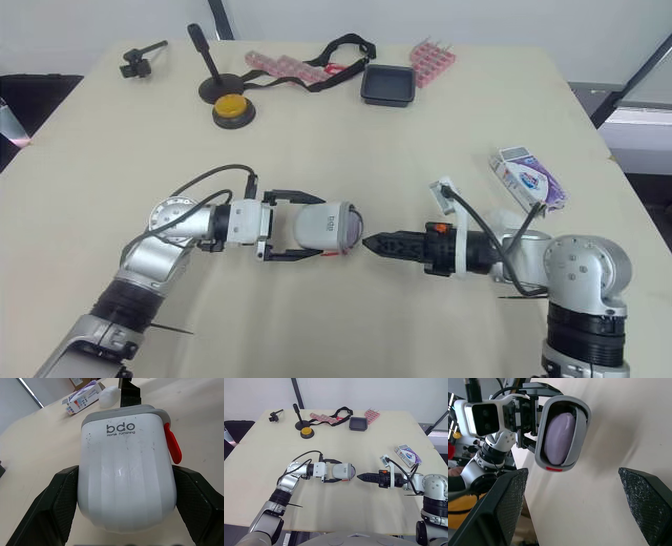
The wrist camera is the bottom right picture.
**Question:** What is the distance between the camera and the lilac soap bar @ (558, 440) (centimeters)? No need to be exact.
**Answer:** 12 centimeters

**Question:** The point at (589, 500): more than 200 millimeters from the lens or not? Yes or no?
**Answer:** no

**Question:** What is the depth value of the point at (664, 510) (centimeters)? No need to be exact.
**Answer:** 6 centimeters

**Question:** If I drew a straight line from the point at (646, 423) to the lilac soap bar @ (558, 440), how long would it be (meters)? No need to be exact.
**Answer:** 0.09 meters

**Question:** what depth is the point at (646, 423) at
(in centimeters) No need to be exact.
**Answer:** 13 centimeters

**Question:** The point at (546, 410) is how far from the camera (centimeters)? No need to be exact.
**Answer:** 12 centimeters

